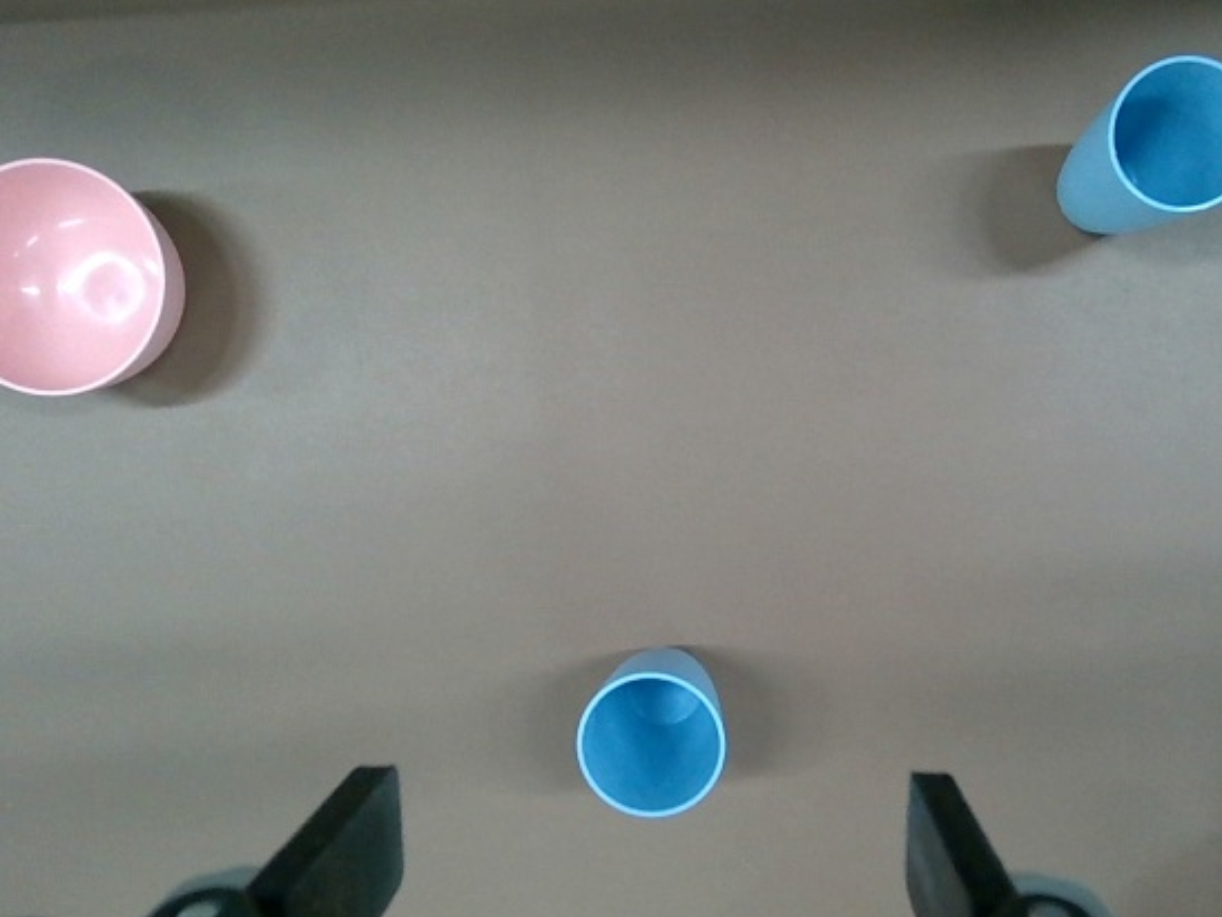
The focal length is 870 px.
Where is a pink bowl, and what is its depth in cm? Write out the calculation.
Pixel: (79, 275)
Edge pixels: (92, 170), (92, 389)
Size in pixels = 389 - 170 = 219 px
Physical size ≈ 13.0 cm
Depth = focal length * physical size / size in pixels = 870 * 13.0 / 219 = 51.6 cm
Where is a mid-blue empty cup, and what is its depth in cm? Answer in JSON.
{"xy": [654, 741], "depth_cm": 53.6}
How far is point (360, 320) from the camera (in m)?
0.55
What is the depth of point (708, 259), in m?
0.54
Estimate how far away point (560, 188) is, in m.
0.54
